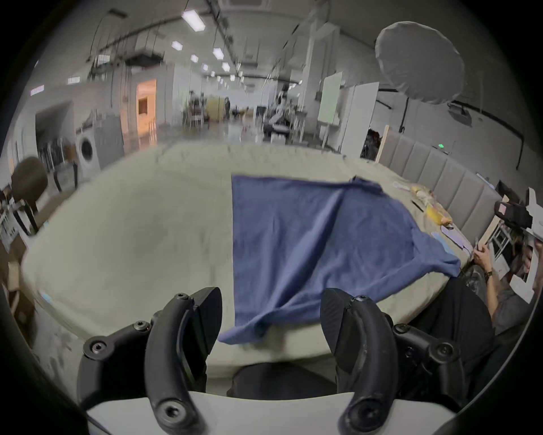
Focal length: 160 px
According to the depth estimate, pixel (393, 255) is 306 mm from the camera.
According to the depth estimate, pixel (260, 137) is 3960 mm from the camera.
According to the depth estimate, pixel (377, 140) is 3182 mm from the camera.
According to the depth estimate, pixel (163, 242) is 258 mm from the camera.
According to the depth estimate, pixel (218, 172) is 527 mm from the camera.
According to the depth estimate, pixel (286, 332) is 170 mm from the camera.
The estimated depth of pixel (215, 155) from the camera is 690 mm.
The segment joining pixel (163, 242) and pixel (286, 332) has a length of 260 mm.
